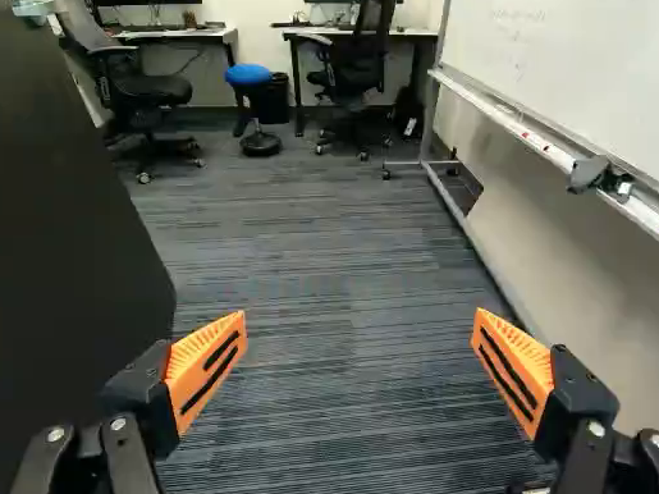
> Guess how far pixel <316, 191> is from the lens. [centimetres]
Roughly 204.5 cm.
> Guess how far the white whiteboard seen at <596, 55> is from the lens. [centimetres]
Roughly 71.0 cm.
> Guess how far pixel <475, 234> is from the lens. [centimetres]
Roughly 150.4 cm.
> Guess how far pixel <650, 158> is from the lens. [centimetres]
Roughly 60.6 cm.
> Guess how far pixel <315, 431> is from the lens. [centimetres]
Roughly 92.1 cm.
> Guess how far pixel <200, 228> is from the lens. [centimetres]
Roughly 175.1 cm.
